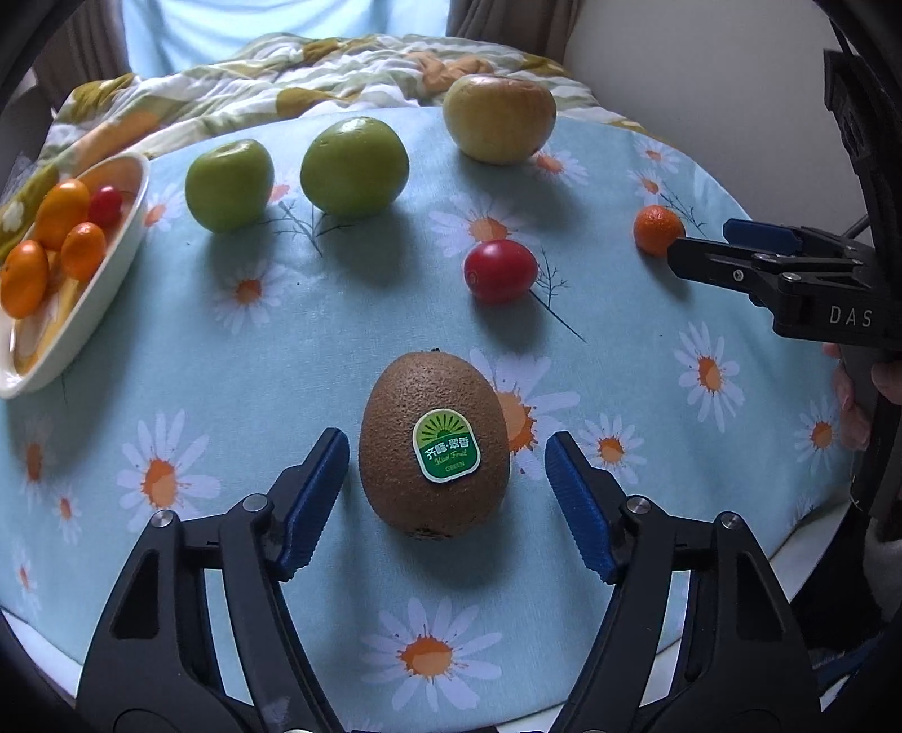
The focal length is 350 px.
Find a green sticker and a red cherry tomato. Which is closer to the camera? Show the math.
Green sticker: pixel (446, 449), depth ~ 9.4 cm
Red cherry tomato: pixel (499, 270), depth ~ 14.3 cm
Comparison: 9.4 < 14.3
Closer: green sticker
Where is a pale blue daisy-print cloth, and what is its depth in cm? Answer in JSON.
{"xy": [236, 344], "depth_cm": 13.6}
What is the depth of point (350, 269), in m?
0.160
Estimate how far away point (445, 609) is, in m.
0.101
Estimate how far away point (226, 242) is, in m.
0.159
